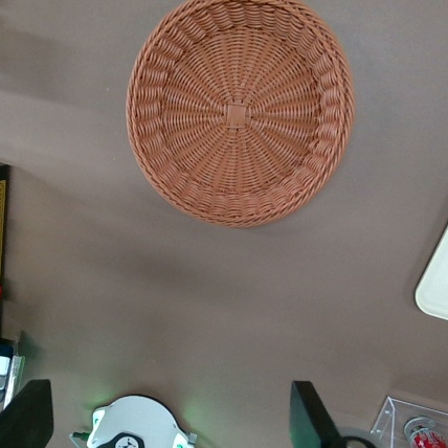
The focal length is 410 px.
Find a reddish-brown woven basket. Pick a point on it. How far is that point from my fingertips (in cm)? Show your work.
Where the fingertips would meet: pixel (174, 386), depth: about 16.3 cm
Reddish-brown woven basket: pixel (240, 93), depth: about 55.4 cm
Ahead = object depth - fingertip depth = 55.4 - 16.3 = 39.1 cm
Right of the fingertips: about 6.0 cm
Down from the fingertips: about -27.5 cm
Straight-line distance = sqrt(ahead^2 + right^2 + down^2) = sqrt(39.1^2 + 6.0^2 + (-27.5)^2) = 48.2 cm
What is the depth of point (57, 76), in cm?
59.8
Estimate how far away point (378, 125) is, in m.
0.549
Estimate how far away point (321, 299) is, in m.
0.643
